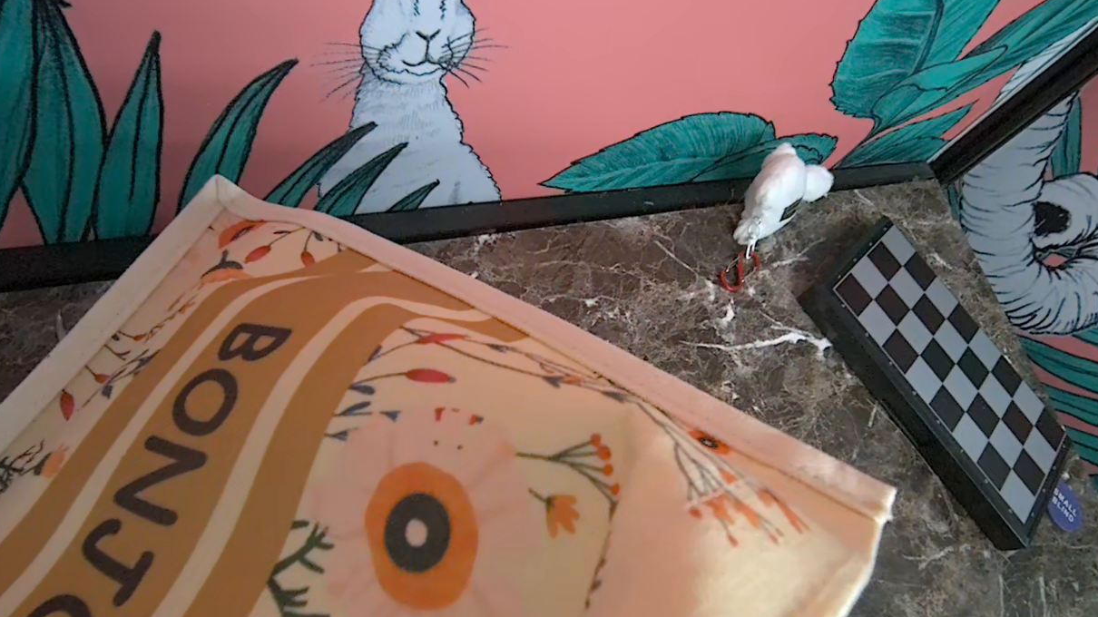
What is the length of the chessboard at its widest or tallest, whichever is longer?
A. 7.1 centimeters
B. 28.0 centimeters
C. 14.1 centimeters
B.
What's the range from the camera to the chessboard?
A. 32.8 centimeters
B. 56.1 centimeters
B.
